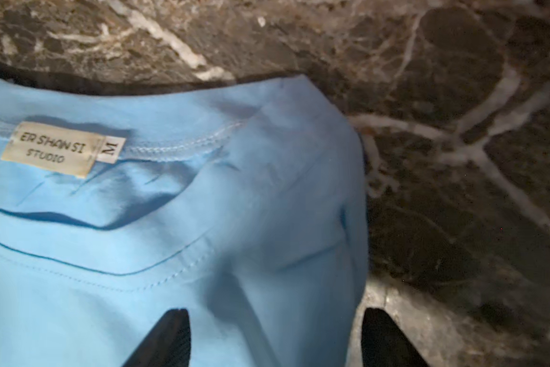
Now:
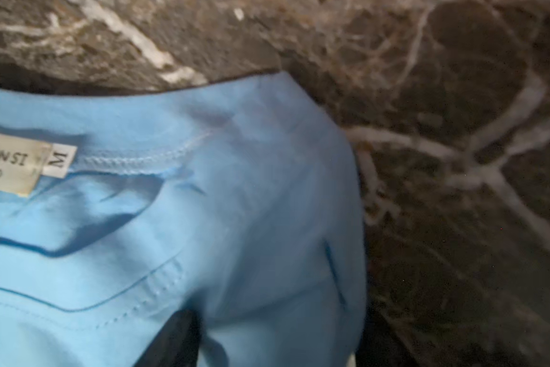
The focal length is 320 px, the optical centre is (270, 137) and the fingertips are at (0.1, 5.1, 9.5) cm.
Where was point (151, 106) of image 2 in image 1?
[185, 102]
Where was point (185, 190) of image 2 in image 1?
[221, 168]
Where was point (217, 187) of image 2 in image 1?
[250, 164]
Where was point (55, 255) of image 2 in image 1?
[107, 229]
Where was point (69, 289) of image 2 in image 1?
[120, 256]
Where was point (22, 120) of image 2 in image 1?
[81, 116]
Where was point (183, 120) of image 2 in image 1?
[213, 113]
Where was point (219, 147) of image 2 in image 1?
[253, 131]
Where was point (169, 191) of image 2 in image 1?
[208, 170]
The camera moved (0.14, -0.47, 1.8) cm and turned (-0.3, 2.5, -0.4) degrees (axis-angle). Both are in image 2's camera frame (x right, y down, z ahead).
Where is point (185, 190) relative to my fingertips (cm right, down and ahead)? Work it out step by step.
Match in image 1: (221, 168)
Lens distortion: small
With the camera's turn undone = (221, 168) rotated by (0.3, -2.5, 0.4) degrees = (206, 166)
Parallax in y = 166 - 190 = -24 px
Pixels from centre = 166 - 137 = 29 px
Depth = (focal length × move down - pixels from centre × move ahead) / parallax = (320 × (-0.47) - 29 × 1.8) / (-24) = (-150.4 - 52.2) / (-24) = -202.6 / (-24) = 8.4 cm
Right of the camera = (x - centre x) × depth / focal length = (185 - 270) × 8.4 / 320 = -2.2 cm
Down from the camera = (y - centre y) × depth / focal length = (190 - 137) × 8.4 / 320 = 1.4 cm
From the fingertips = (right, down, depth) - fingertips = (-2.2, 1.4, 8.4) - (0.1, 5.1, 9.5) = (-2.3, -3.7, -1.1) cm
If I closed now, would that point be between the fingertips? no
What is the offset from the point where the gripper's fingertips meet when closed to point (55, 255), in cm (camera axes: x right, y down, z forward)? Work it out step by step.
Match in image 1: (107, 229)
Lens distortion: small
With the camera's turn undone = (107, 229) rotated by (0.3, -2.5, 0.4) degrees = (89, 228)
Parallax in x = 89 - 55 = 34 px
Pixels from centre = 89 - 270 = -181 px
Depth = (focal length × move right - pixels from centre × move ahead) / parallax = (320 × 0.14 - (-181) × 1.8) / 34 = (44.8 - (-325.8)) / 34 = 370.6 / 34 = 10.9 cm
Right of the camera ≈ -7.3 cm
Down from the camera ≈ 3.8 cm
From the fingertips = (right, down, depth) - fingertips = (-7.3, 3.8, 10.9) - (0.1, 5.1, 9.5) = (-7.4, -1.3, 1.4) cm
If I closed now, would that point be between the fingertips? no
